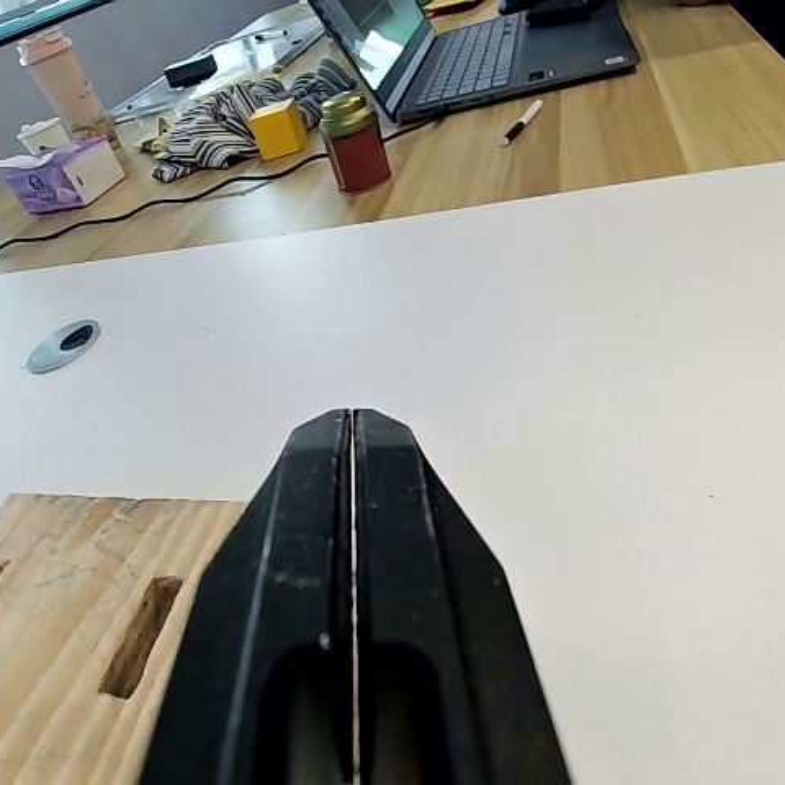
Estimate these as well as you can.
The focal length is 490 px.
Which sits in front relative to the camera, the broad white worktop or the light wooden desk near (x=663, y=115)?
Of the broad white worktop and the light wooden desk, the camera is closer to the broad white worktop.
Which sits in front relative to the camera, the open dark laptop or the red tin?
Of the open dark laptop and the red tin, the camera is closer to the red tin.
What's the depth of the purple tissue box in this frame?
Seen from the camera, the purple tissue box lies at a depth of 675 millimeters.
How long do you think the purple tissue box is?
The length of the purple tissue box is about 160 millimeters.
